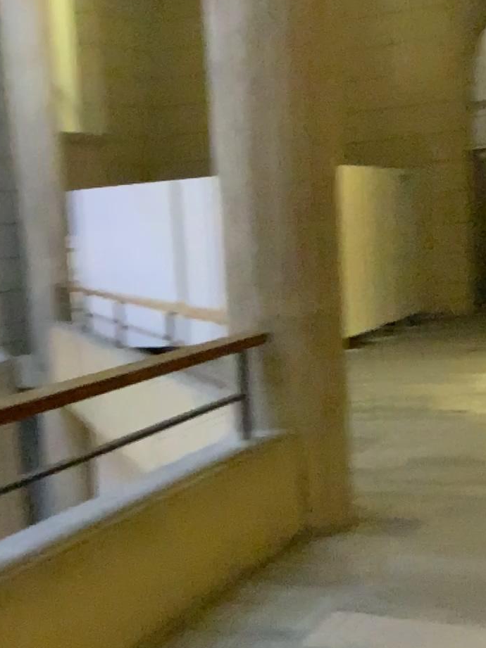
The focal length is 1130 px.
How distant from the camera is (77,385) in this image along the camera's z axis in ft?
11.2

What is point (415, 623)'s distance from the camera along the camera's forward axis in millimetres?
3821

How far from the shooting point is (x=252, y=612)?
4029mm

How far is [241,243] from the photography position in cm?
487

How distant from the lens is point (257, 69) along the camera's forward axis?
15.7 feet

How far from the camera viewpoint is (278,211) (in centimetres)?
486

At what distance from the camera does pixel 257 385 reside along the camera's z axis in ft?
16.0

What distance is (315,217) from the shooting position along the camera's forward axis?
5.00 meters

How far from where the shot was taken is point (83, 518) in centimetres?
358
